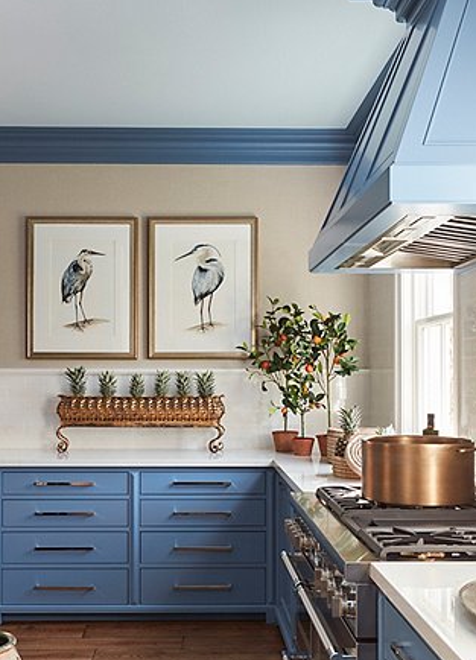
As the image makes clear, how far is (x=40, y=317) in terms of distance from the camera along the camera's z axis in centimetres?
519

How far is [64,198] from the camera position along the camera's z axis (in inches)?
206

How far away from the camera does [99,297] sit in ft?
17.1

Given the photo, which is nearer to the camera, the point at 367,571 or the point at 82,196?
the point at 367,571

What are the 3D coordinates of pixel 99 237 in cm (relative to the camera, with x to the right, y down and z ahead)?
(-80, -53, 522)

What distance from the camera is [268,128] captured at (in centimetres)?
515

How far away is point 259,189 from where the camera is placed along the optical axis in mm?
5289

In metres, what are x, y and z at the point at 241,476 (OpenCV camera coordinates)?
(0.02, 0.76, 4.59)

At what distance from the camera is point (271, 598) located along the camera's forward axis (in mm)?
4554

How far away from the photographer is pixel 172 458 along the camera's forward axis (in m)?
4.76

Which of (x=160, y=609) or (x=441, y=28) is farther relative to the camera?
(x=160, y=609)

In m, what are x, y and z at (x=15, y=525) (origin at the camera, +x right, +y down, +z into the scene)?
(-1.14, 1.00, 4.54)

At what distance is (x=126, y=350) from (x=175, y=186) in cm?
100

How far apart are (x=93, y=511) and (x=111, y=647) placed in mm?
696

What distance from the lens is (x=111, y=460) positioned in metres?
4.64

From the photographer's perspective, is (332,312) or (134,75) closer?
(134,75)

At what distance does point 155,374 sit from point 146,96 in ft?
5.20

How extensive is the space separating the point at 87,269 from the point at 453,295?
94.7 inches

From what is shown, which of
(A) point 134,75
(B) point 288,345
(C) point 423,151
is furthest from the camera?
(B) point 288,345

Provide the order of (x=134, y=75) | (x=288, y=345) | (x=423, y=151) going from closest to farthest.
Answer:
(x=423, y=151)
(x=134, y=75)
(x=288, y=345)

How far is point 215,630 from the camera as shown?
445 centimetres

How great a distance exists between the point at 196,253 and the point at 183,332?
47 centimetres

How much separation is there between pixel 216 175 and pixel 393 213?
3247mm
